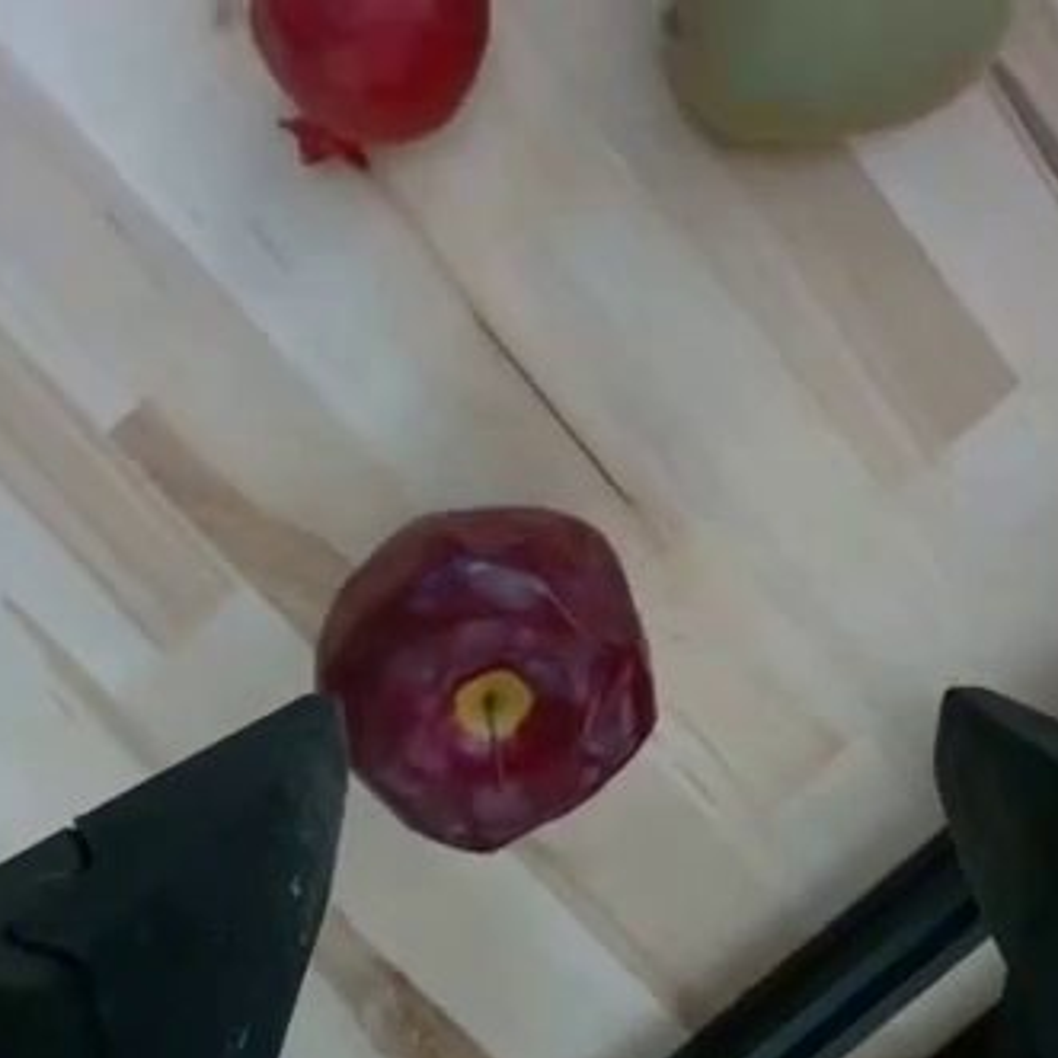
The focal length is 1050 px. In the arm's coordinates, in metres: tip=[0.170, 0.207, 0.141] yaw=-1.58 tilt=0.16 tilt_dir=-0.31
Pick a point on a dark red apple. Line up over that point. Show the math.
Dark red apple: at (487, 672)
Going straight down, the gripper lands at: (603, 572)
Offset right in the picture ~ -0.022 m
Offset up in the picture ~ -0.016 m
Picture right, in the arm's axes = (cos(yaw), sin(yaw)) = (cos(-1.58), sin(-1.58)) = (-0.009, -1.000)
Picture up, in the arm's axes = (-sin(yaw), cos(yaw)) = (1.000, -0.009)
Move = offset right * picture right + offset up * picture up = -0.022 * (-0.009, -1.000) + (-0.016) * (1.000, -0.009) = (-0.016, 0.022) m
Goal = tip + move = (0.170, 0.207) + (-0.016, 0.022) = (0.154, 0.229) m
Length of the move = sqrt((-0.016)**2 + 0.022**2) = 0.027 m
Lined up already (within 0.02 m)? 0.027 >= 0.02, so no
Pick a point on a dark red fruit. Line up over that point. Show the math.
Dark red fruit: at (372, 62)
Going straight down, the gripper lands at: (603, 572)
Offset right in the picture ~ -0.043 m
Offset up in the picture ~ 0.094 m
Picture right, in the arm's axes = (cos(yaw), sin(yaw)) = (cos(-1.58), sin(-1.58)) = (-0.009, -1.000)
Picture up, in the arm's axes = (-sin(yaw), cos(yaw)) = (1.000, -0.009)
Move = offset right * picture right + offset up * picture up = -0.043 * (-0.009, -1.000) + 0.094 * (1.000, -0.009) = (0.094, 0.042) m
Goal = tip + move = (0.170, 0.207) + (0.094, 0.042) = (0.264, 0.249) m
Length of the move = sqrt(0.094**2 + 0.042**2) = 0.103 m
Lined up already (within 0.02 m)? 0.103 >= 0.02, so no
